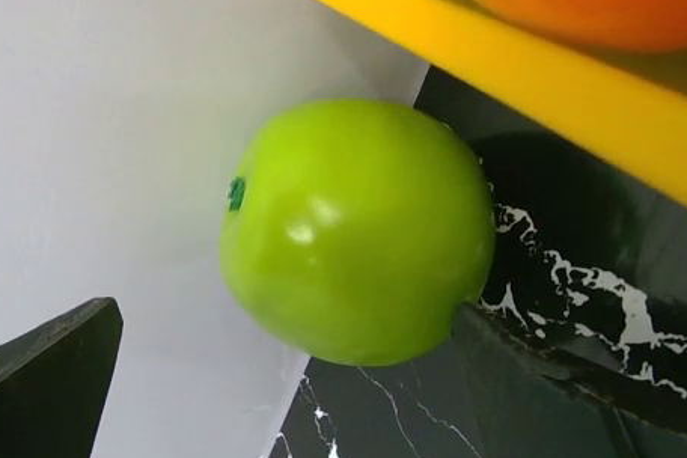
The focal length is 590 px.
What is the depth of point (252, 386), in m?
0.271
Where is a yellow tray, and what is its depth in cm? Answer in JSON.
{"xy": [681, 119], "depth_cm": 7.4}
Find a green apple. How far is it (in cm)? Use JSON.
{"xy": [357, 229], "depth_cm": 14.1}
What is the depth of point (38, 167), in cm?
17.4
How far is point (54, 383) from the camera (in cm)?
10.8
